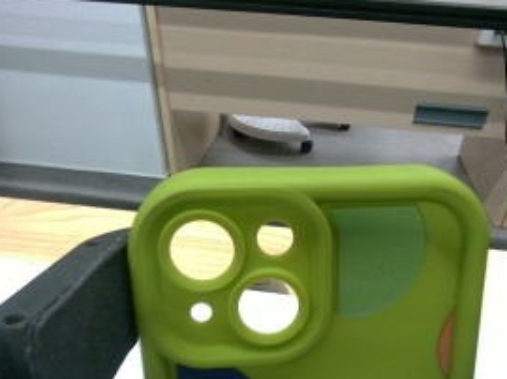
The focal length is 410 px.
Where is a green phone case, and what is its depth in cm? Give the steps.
Pixel: (314, 321)
Edges: (134, 303), (481, 303)
Apparent size = 481 - 134 = 347 px
Actual size ≈ 7.6 cm
Depth = focal length × actual size / apparent size = 410 × 7.6 / 347 = 9.0 cm
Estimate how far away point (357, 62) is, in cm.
117.6
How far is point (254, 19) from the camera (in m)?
1.139
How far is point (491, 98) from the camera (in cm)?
118.5
